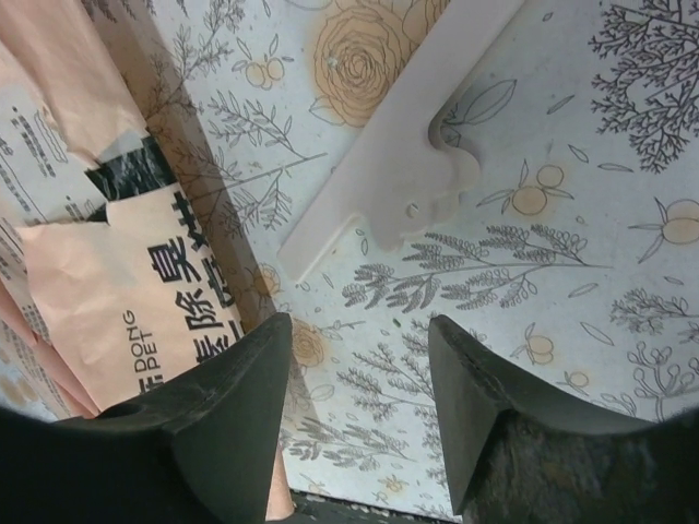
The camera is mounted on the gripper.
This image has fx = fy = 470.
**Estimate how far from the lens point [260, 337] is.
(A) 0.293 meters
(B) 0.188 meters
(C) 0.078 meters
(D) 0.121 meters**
D

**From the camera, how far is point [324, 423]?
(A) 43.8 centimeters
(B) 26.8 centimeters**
B

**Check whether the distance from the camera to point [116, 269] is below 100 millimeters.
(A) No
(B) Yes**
A

